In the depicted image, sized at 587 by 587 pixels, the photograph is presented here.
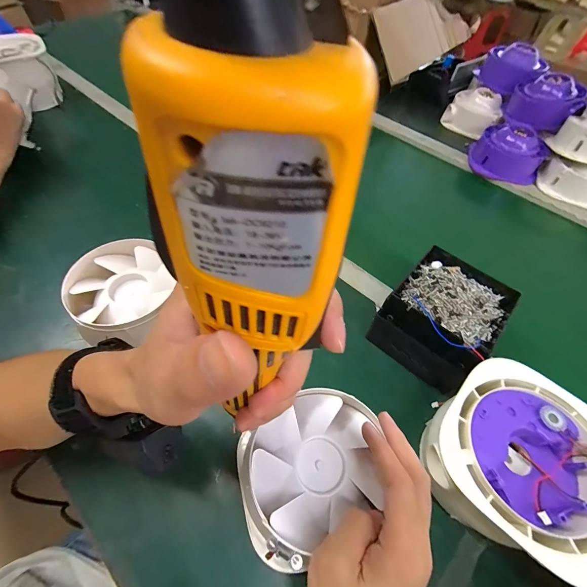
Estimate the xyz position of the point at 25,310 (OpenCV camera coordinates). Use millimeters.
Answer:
(-364, 24, 402)

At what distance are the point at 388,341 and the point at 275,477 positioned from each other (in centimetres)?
20.1

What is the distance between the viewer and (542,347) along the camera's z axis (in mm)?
900

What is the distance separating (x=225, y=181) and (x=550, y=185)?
79.4 centimetres

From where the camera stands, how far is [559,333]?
0.87 m

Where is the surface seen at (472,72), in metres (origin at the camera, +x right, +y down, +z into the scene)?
(0.446, -0.553, 0.774)

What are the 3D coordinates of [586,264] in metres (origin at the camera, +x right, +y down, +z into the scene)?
(0.733, -0.072, 0.768)

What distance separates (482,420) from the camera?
10.06 inches

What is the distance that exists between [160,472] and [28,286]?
1.080 feet

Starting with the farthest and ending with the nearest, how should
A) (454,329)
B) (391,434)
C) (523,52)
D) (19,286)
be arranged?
1. (523,52)
2. (19,286)
3. (454,329)
4. (391,434)

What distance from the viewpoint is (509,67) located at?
728mm

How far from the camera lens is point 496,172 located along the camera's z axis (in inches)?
25.07

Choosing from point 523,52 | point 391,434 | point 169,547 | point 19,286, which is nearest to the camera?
point 391,434

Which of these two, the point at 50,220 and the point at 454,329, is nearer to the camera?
the point at 454,329

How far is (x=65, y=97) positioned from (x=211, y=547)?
0.91 meters

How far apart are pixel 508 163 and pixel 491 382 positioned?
1.808 feet

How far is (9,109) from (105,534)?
60.8 cm

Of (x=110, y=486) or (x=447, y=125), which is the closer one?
(x=110, y=486)

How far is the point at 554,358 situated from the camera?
886mm

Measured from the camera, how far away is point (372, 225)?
0.85 m

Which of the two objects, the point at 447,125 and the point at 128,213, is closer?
the point at 128,213

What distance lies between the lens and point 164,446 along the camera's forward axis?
0.983 ft

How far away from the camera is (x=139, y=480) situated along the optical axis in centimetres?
28.5
